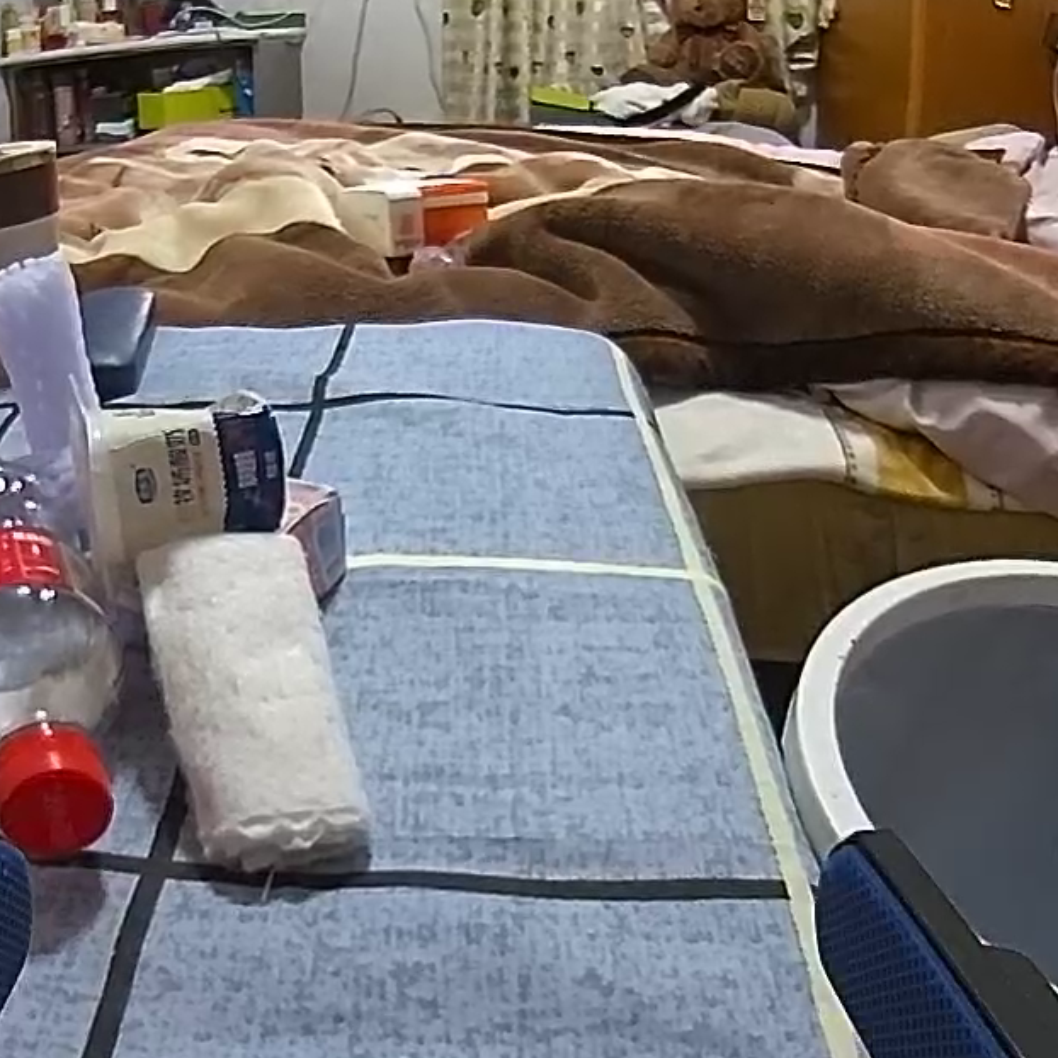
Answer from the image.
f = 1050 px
- To drop the white towel at (233, 626) out of the shot soonest, which way should the camera pan, left or right?
- right
- Would it be wrong to say the white towel at (233, 626) is in the right half of the picture?
- yes
